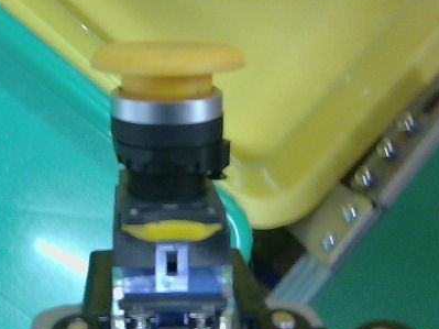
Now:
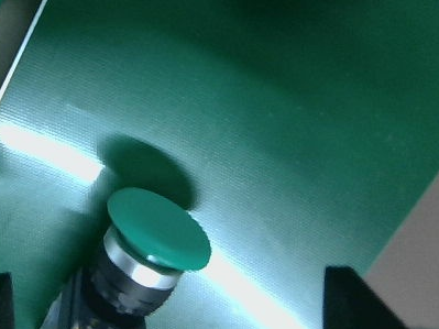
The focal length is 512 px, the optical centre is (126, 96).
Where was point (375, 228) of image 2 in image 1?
out of view
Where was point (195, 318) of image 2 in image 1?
out of view
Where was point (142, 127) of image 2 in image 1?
out of view
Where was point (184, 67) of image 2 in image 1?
out of view
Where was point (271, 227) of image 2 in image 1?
out of view
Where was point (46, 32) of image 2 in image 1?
out of view
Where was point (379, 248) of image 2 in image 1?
out of view
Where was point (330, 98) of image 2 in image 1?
out of view
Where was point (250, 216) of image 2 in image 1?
out of view
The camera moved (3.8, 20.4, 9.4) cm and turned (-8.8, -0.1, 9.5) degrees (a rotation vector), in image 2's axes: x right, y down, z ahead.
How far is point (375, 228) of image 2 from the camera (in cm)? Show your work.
Same point in image 1: out of view, so can't triangulate
Depth by eye ≈ 18.4 cm
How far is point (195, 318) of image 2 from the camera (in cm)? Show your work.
Same point in image 1: out of view, so can't triangulate
Depth by eye ≈ 19.3 cm
